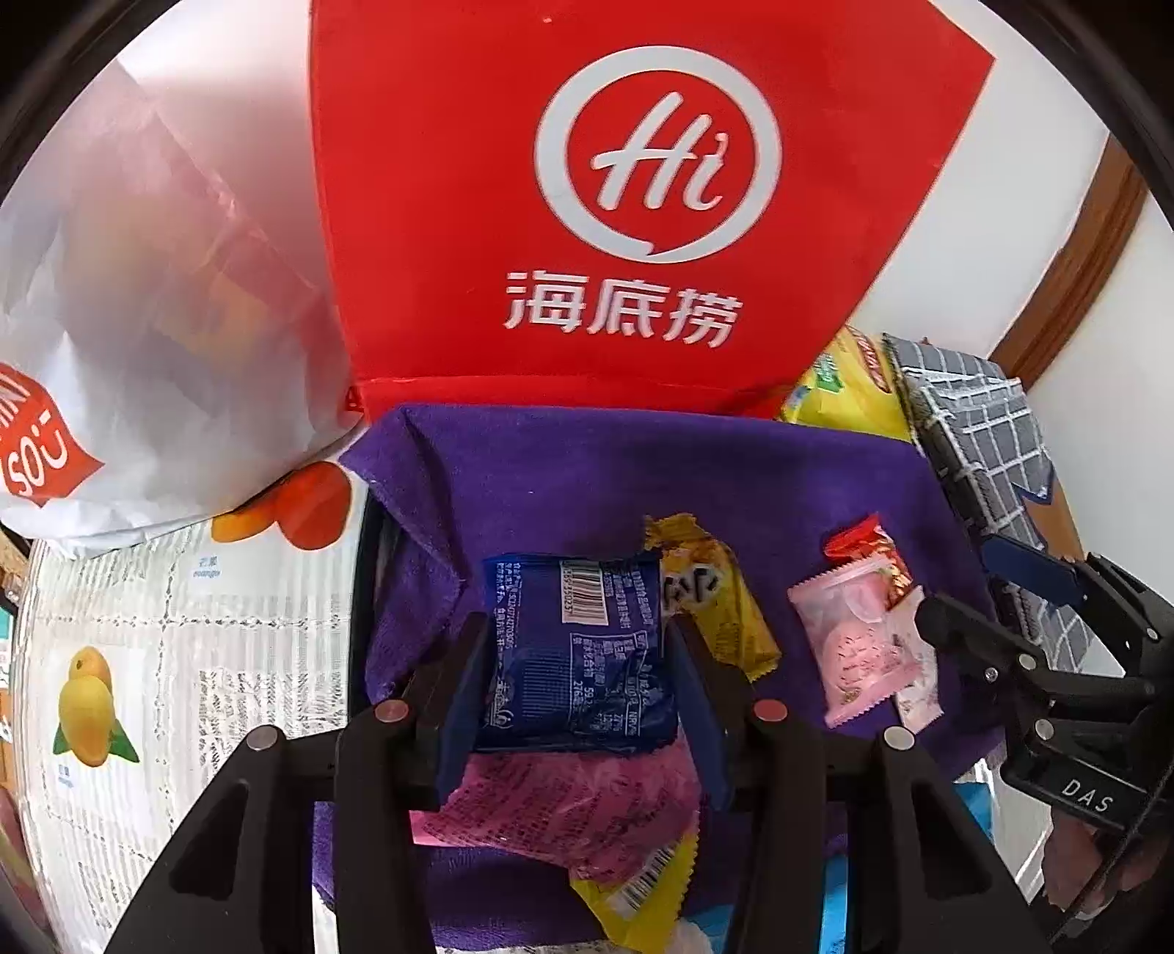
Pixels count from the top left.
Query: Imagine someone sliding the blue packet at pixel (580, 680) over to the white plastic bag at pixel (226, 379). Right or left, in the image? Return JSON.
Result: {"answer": "left"}
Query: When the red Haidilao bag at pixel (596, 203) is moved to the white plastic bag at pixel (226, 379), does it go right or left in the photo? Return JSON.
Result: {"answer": "left"}
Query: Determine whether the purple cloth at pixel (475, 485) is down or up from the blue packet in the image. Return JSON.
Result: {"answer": "up"}
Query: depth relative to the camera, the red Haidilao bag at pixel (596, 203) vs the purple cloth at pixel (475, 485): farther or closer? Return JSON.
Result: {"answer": "closer"}
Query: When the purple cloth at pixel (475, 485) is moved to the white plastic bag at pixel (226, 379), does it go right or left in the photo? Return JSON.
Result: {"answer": "left"}
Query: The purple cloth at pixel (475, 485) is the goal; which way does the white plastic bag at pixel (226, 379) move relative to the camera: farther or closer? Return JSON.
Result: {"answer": "farther"}
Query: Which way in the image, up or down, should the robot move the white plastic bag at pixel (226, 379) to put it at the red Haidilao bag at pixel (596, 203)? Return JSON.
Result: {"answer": "up"}
